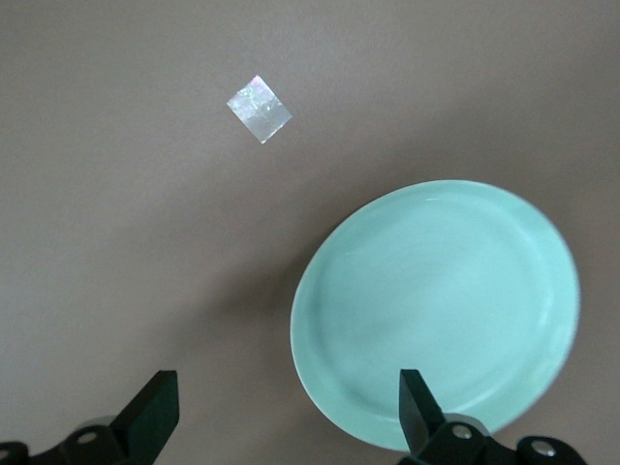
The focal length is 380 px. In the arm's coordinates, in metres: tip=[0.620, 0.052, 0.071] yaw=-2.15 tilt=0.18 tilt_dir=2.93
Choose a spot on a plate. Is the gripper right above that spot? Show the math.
Plate: pixel (447, 280)
Where the gripper would land: (288, 302)
Offset right in the image ≈ 0.103 m
Offset up in the image ≈ 0.010 m
Image right, in the arm's axes = (cos(yaw), sin(yaw)) = (cos(-2.15), sin(-2.15)) = (-0.547, -0.837)
Image up, in the arm's axes = (-sin(yaw), cos(yaw)) = (0.837, -0.547)
Move = offset right × image right + offset up × image up = 0.103 × (-0.547, -0.837) + 0.010 × (0.837, -0.547) = (-0.048, -0.092) m
Goal = tip + move = (0.620, 0.052) + (-0.048, -0.092) = (0.572, -0.040) m
Length of the move = √((-0.048)² + (-0.092)²) = 0.104 m
Lined up (within 0.02 m)? 0.104 ≥ 0.02, so no
